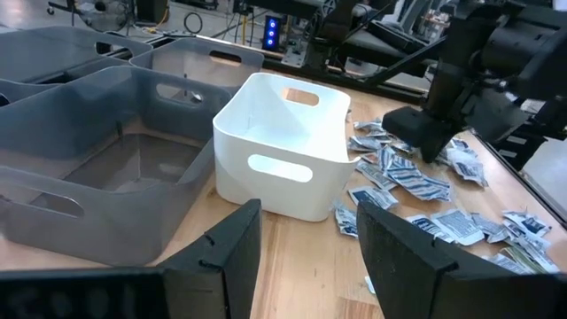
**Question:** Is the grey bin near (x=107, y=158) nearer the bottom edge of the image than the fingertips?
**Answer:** no

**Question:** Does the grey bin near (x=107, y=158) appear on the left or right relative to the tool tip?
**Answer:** left

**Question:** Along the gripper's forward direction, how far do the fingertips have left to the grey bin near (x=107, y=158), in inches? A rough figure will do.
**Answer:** 9 inches

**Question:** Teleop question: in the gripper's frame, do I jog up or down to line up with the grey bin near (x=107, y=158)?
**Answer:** down

